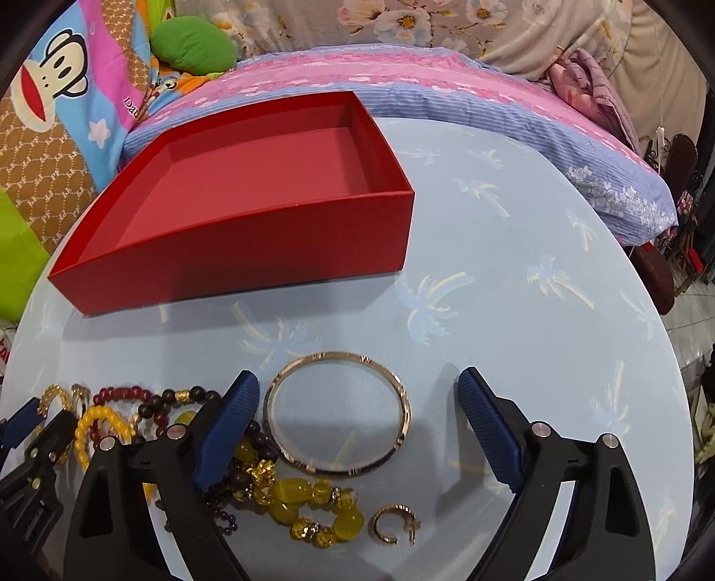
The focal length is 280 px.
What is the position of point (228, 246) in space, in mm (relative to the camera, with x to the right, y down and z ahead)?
(-59, -25, 114)

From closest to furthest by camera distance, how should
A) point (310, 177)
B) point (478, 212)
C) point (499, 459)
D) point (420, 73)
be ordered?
point (499, 459) → point (478, 212) → point (310, 177) → point (420, 73)

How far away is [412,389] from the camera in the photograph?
4.51 inches

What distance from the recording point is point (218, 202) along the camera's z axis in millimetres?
198

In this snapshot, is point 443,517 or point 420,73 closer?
point 443,517

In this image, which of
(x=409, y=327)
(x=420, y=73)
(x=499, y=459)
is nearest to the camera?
(x=499, y=459)

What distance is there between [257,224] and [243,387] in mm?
66

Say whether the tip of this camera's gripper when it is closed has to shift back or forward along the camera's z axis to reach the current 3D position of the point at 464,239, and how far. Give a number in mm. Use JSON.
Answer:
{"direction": "forward", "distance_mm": 37}

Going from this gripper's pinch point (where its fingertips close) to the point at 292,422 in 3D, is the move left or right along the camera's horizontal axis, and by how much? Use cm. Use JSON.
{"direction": "left", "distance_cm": 2.9}

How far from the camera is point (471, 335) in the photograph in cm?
12.8

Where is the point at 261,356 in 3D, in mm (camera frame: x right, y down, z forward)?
(-46, 27, 124)

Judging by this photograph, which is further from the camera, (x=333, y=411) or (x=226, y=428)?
(x=333, y=411)

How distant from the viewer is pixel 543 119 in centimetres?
31.2

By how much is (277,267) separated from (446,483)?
0.12 m

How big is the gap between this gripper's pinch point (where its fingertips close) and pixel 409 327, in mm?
33

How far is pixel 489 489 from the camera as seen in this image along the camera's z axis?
3.40 inches

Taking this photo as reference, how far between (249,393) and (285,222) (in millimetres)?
71

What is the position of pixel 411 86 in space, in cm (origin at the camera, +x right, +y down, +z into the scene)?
(7.9, -32.3, 32.2)

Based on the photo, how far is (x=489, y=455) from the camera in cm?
7.6

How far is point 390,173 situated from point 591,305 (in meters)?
0.16

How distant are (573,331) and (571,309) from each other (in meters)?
0.02

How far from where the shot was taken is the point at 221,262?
122 mm

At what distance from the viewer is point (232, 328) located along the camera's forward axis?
0.13 meters

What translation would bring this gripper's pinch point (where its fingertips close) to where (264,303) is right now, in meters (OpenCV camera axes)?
(-0.051, -0.035, 0.012)

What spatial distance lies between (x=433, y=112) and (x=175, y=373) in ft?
1.39

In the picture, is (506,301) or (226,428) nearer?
(226,428)

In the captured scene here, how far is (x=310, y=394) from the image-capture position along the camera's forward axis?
4.50 inches
